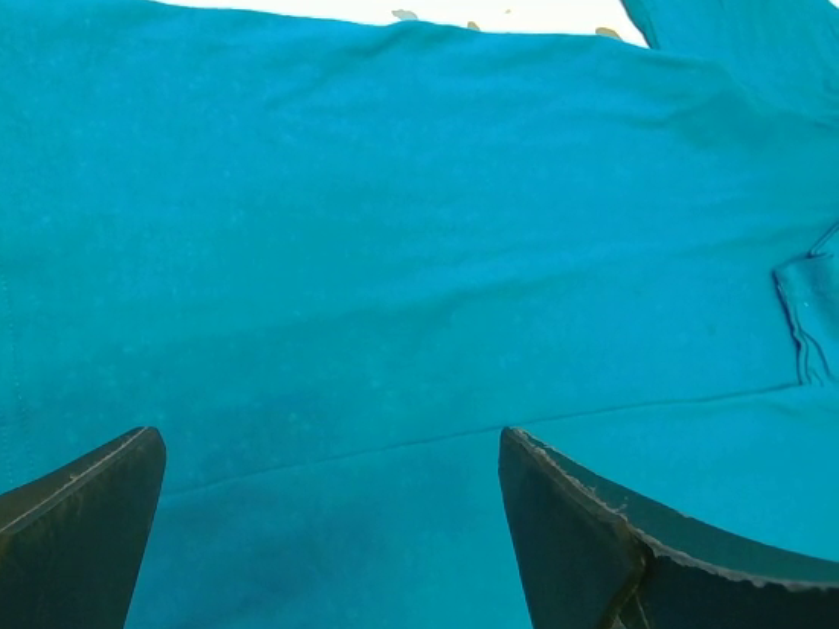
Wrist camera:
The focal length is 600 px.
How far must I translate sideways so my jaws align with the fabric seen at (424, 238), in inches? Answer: Right: 1.4 in.
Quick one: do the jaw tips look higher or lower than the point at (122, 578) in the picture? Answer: Higher.
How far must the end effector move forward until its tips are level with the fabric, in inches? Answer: Around 5.0 in.
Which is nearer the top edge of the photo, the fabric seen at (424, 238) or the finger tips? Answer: The fabric seen at (424, 238).
